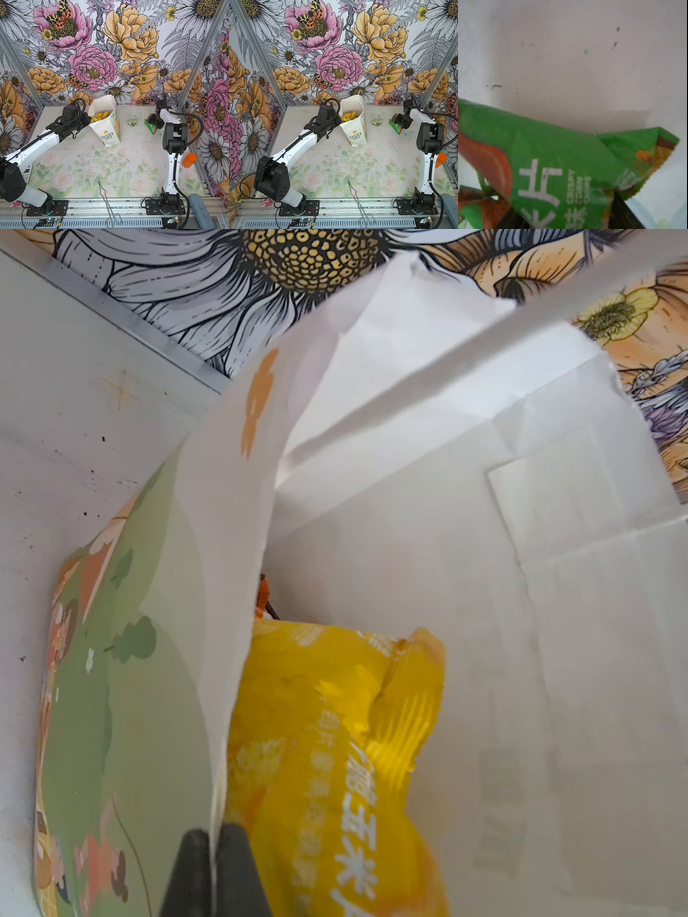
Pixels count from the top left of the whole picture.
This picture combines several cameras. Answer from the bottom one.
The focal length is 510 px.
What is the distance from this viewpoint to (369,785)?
12.6cm

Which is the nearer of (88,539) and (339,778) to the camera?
(339,778)

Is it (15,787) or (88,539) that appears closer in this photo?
(15,787)

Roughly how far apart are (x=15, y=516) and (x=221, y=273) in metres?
0.242

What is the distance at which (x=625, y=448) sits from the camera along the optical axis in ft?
0.685

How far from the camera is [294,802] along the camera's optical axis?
0.115 m

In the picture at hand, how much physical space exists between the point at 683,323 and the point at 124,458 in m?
0.458

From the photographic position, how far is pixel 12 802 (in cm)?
24.2

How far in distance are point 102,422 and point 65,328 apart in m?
0.068

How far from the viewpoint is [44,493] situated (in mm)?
293

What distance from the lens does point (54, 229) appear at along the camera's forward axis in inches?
13.32

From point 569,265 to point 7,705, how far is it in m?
0.478

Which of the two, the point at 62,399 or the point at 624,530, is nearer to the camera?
the point at 624,530

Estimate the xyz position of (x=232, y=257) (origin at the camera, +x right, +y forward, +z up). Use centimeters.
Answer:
(-8.6, 37.9, 22.5)

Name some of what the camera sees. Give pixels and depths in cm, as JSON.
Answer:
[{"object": "yellow packet", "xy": [334, 761], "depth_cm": 12.4}]

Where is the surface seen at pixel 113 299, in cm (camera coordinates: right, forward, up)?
(-19.2, 39.3, 21.5)

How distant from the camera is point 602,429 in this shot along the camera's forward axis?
208mm

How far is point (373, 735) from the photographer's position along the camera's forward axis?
138 millimetres
